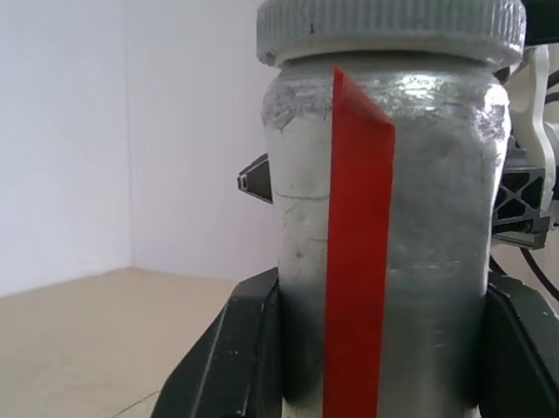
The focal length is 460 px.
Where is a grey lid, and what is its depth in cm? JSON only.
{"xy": [449, 15], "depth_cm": 6.5}
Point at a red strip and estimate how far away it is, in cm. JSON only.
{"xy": [363, 130], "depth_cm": 6.6}
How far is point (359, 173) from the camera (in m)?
0.067
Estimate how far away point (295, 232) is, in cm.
7.8
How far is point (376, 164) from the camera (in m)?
0.067
